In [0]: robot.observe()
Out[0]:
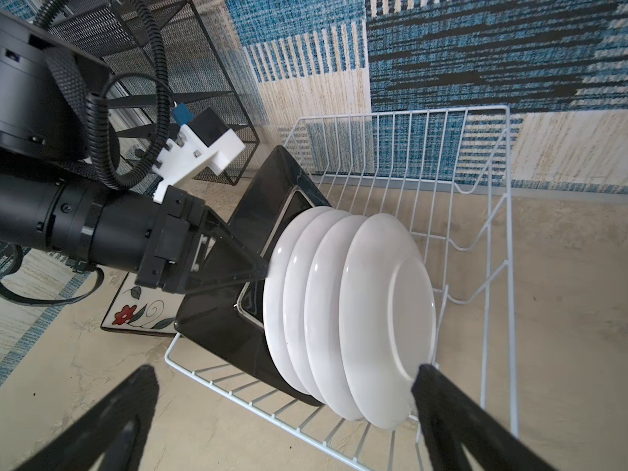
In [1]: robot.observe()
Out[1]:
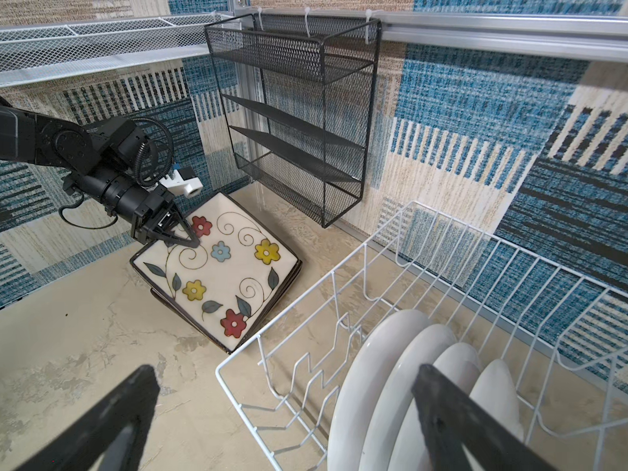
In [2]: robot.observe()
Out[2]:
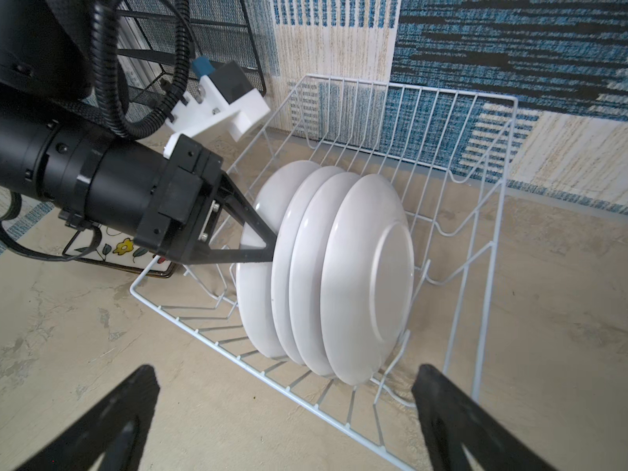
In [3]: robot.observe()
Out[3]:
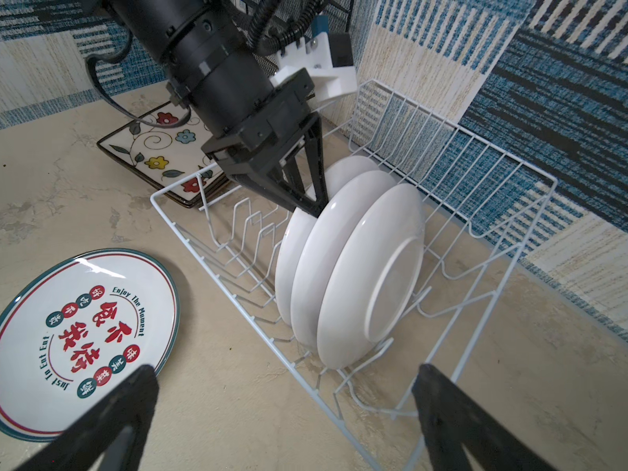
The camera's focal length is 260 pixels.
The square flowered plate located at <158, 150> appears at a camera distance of 43.7 cm.
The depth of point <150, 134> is 45.4 cm.
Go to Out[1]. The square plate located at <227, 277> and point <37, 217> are 45.1 cm apart.
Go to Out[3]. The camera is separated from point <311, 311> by 24.1 cm.
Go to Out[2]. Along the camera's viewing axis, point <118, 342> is 36.2 cm out.
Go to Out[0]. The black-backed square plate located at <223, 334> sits 22.7 cm from the camera.
